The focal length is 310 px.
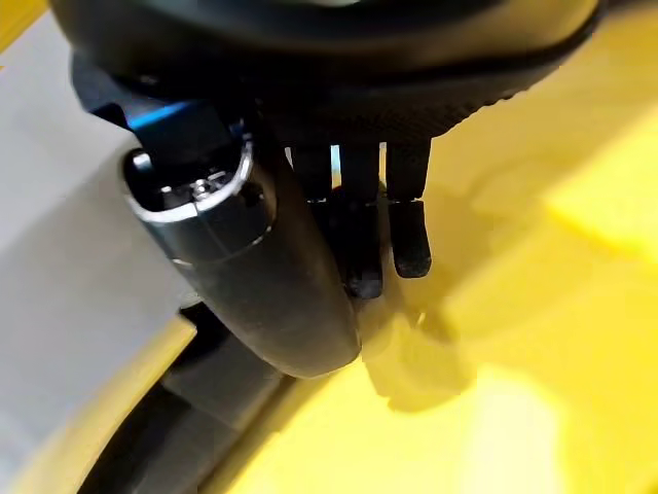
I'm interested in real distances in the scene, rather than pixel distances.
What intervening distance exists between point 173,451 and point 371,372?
9.0cm

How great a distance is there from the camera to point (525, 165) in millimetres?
160

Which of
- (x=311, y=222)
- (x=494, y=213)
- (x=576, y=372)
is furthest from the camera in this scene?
(x=494, y=213)

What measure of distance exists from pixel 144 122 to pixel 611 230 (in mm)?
167

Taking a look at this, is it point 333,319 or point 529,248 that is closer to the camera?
point 333,319

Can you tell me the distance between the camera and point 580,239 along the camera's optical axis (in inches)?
5.20

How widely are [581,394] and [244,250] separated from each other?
4.71 inches

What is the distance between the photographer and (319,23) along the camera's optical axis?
0.041 meters

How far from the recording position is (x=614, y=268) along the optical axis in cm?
11.9

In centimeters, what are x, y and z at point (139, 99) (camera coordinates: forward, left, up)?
(4.9, 2.9, 2.5)

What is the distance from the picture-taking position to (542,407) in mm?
107

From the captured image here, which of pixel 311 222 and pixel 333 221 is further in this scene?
pixel 333 221

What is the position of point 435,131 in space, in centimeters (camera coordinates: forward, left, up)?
(7.0, -2.5, 2.9)

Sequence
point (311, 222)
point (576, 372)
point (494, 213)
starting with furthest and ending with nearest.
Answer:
point (494, 213), point (576, 372), point (311, 222)

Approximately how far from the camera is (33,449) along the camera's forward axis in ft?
0.485

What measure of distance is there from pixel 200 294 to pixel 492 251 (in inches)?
5.20

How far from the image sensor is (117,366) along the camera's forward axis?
0.489 ft

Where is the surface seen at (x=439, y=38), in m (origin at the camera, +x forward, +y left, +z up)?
(0.042, -0.015, 0.030)

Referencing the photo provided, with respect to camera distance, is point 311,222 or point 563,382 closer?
point 311,222

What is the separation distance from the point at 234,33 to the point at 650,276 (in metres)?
0.150

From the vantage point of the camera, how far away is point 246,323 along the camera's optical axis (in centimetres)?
7.2

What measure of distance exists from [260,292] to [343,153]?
0.068 m

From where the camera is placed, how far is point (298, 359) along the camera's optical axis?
3.41 inches
